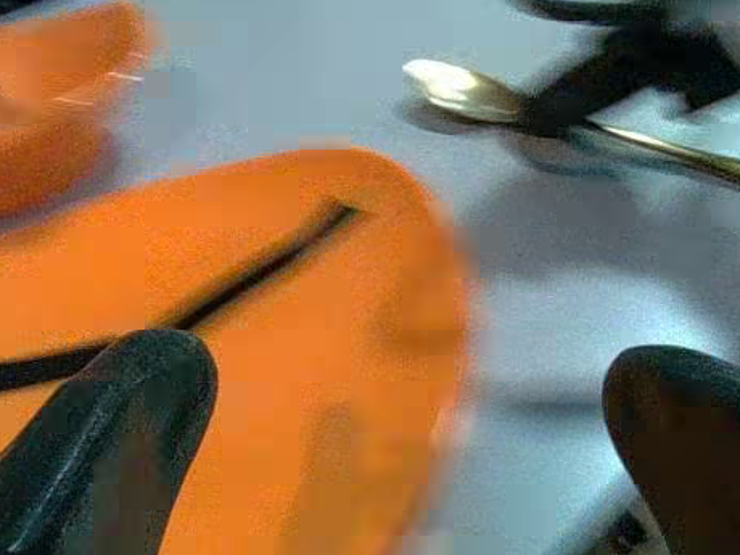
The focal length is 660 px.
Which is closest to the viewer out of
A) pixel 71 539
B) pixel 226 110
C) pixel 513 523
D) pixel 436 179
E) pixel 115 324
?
pixel 71 539

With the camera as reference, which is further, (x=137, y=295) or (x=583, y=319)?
(x=137, y=295)

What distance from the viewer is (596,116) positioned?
244 millimetres

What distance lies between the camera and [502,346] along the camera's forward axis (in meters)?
0.22

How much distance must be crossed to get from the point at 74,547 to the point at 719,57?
0.747ft

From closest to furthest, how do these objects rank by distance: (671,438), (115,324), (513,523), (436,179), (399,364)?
(671,438), (513,523), (399,364), (115,324), (436,179)

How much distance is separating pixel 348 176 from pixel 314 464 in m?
0.14

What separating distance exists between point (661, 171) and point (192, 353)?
238 millimetres

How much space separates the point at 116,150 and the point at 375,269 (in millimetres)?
199

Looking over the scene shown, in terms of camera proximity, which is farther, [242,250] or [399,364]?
[242,250]

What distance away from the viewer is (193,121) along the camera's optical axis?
1.233 ft

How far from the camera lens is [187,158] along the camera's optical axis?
344mm

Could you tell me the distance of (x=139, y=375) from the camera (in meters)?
0.08

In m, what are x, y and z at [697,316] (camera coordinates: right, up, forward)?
(0.106, -0.013, 0.214)

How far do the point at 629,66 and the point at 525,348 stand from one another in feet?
0.33

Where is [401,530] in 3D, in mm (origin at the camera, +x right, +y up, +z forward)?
(8, -63, 162)

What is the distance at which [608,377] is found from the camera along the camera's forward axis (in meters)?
0.10

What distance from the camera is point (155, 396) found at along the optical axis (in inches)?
3.08

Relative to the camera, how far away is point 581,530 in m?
0.17

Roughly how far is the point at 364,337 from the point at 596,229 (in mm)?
101

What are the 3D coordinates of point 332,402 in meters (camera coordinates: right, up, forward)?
(-0.012, -0.039, 0.202)

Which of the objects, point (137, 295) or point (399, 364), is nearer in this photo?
point (399, 364)

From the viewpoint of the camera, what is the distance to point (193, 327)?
238 millimetres
